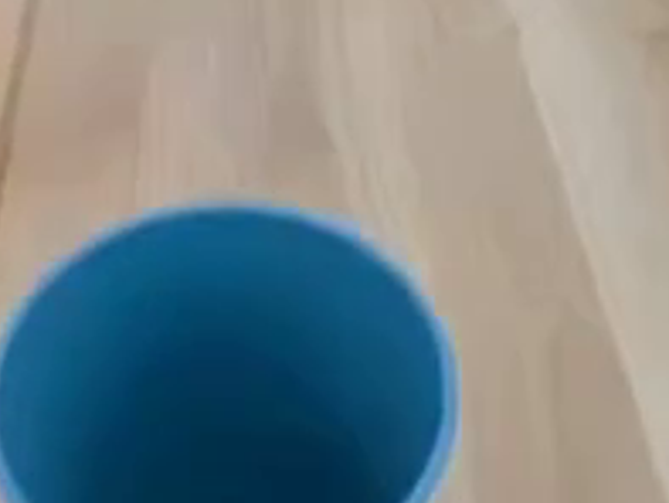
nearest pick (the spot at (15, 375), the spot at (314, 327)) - the spot at (15, 375)
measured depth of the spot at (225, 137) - 39cm
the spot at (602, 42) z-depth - 42cm
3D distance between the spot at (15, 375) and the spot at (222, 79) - 22cm
